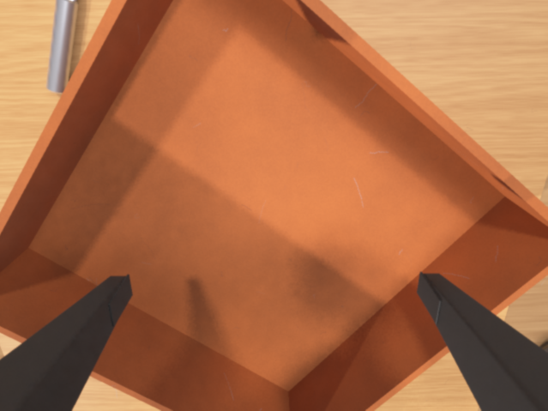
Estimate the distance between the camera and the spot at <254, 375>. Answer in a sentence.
The distance between the lens and the spot at <254, 375> is 233 mm.
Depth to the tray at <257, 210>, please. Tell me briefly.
The camera depth at the tray at <257, 210> is 189 mm.
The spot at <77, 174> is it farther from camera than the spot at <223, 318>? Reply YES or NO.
NO
